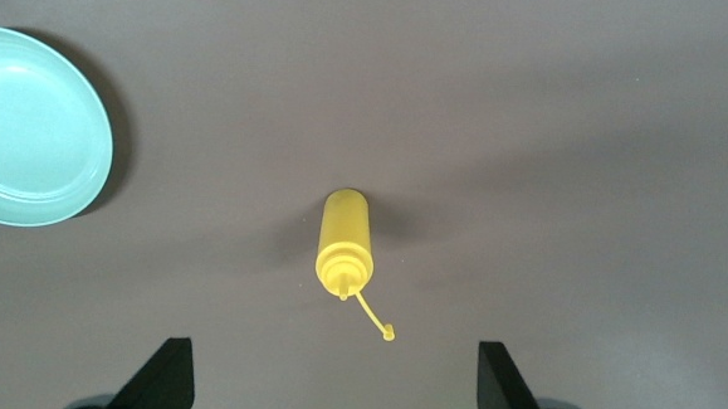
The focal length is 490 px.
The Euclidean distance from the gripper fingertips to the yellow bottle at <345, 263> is 23 centimetres.
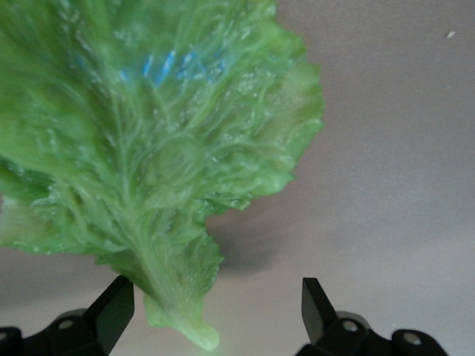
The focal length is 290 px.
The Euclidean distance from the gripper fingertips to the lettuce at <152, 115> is 12 centimetres.
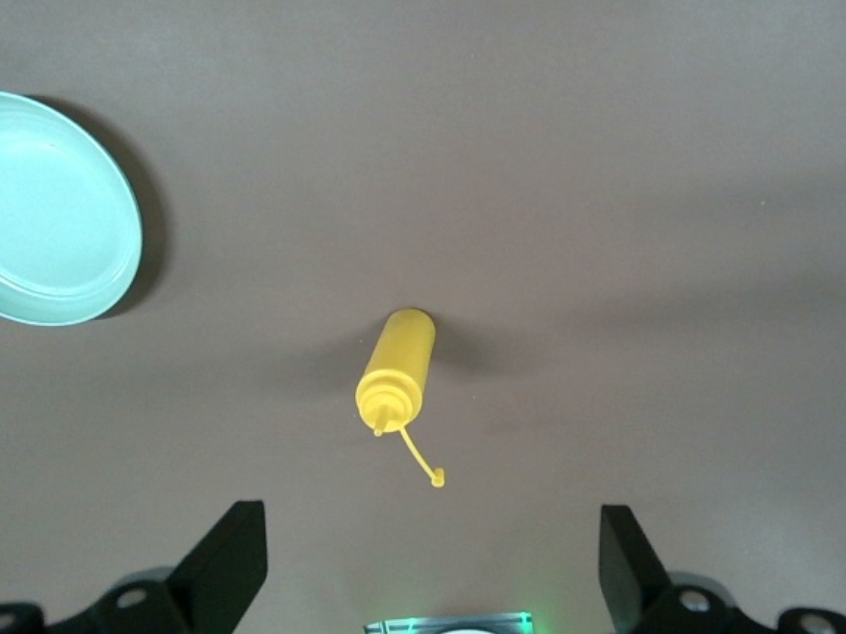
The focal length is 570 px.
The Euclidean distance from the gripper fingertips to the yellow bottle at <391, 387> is 24 centimetres.
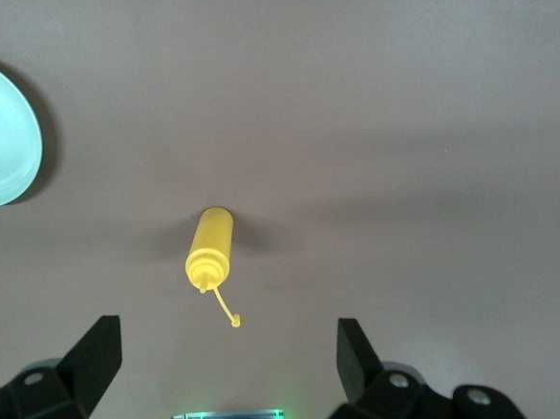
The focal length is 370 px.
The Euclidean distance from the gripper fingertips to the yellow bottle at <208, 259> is 23 centimetres.
